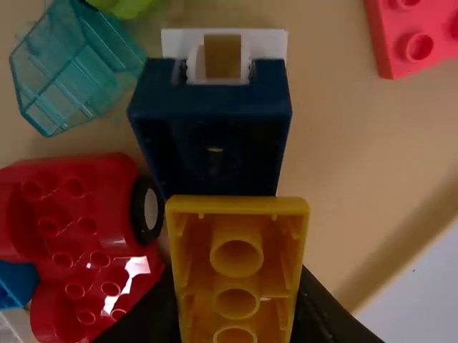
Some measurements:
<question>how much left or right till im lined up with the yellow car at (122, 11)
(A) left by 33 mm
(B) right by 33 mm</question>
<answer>(A)</answer>
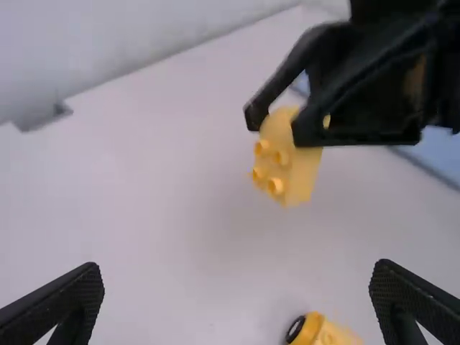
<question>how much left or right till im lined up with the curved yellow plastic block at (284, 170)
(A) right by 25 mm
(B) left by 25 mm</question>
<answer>(A)</answer>
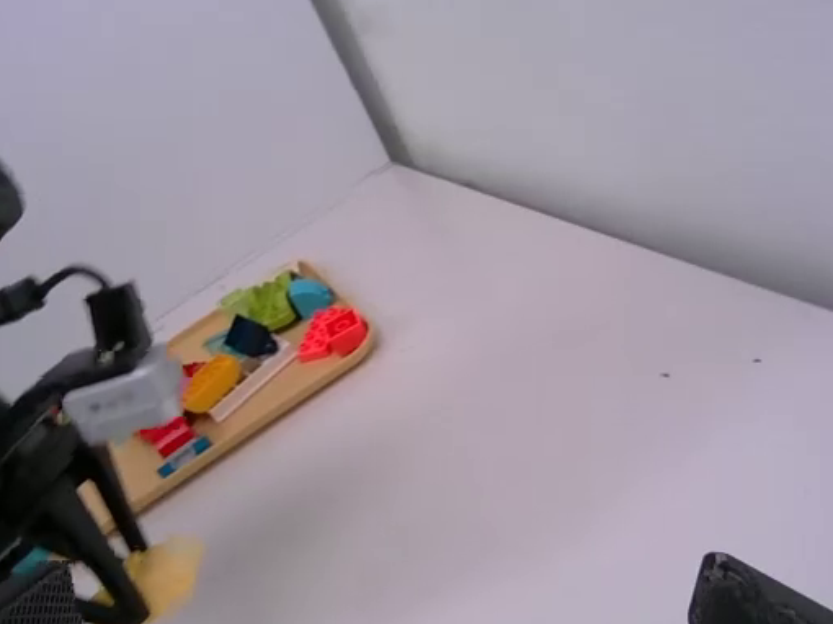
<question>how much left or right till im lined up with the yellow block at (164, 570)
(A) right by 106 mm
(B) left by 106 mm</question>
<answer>(B)</answer>
